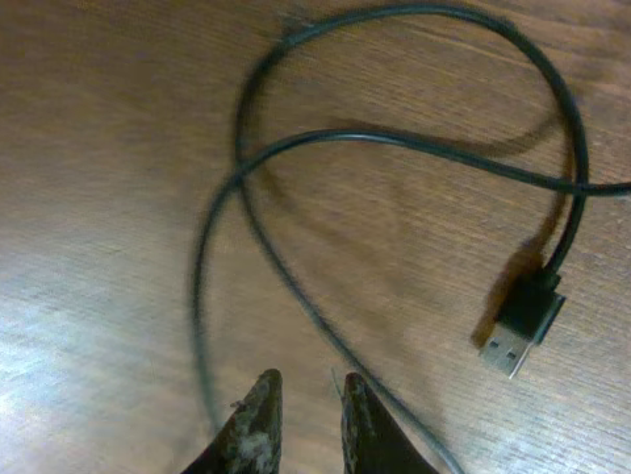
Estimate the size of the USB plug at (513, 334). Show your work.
Physical size ≈ 3.4 cm
Edges: (495, 367), (549, 275)
Size in pixels = √((549 − 495)² + (367 − 275)²) = 107 px
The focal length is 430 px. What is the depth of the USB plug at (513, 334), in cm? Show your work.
Distance = focal length × physical size / size in pixels = 430 × 3.4 / 107 = 13.7 cm
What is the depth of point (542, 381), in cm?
13.8
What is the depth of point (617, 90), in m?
0.128
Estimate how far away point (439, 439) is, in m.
0.144
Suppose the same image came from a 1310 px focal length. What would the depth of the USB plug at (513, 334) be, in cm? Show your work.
Distance = focal length × physical size / size in pixels = 1310 × 3.4 / 107 = 41.6 cm
